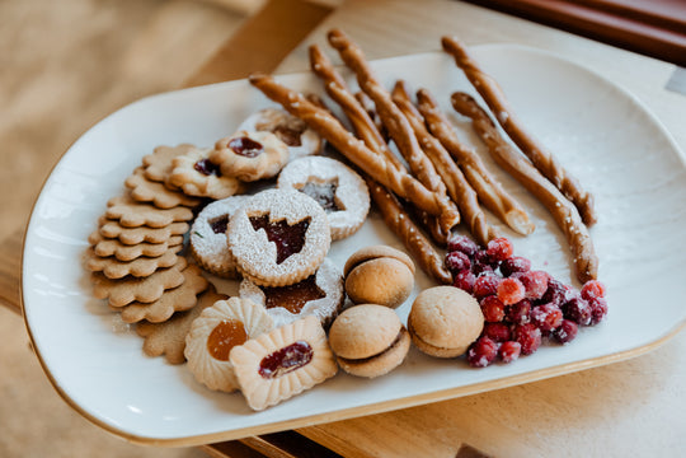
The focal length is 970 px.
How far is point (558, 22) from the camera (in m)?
0.736
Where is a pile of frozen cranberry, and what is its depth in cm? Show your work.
Position in the image: (518, 300)
Edge pixels: (446, 266), (592, 325)
Size in pixels = √((592 − 446)² + (325 − 266)²) = 157 px
Real size ≈ 8.2 cm
Depth = focal length × real size / size in pixels = 970 × 8.2 / 157 = 50.7 cm
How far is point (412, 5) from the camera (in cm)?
74.8
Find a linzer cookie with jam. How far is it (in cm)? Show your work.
Position in the image: (283, 363)
Edge pixels: (239, 383), (327, 341)
Size in pixels = √((327 − 239)² + (383 − 341)²) = 98 px
Real size ≈ 4.9 cm
Depth = focal length × real size / size in pixels = 970 × 4.9 / 98 = 48.5 cm
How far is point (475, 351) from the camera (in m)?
0.497
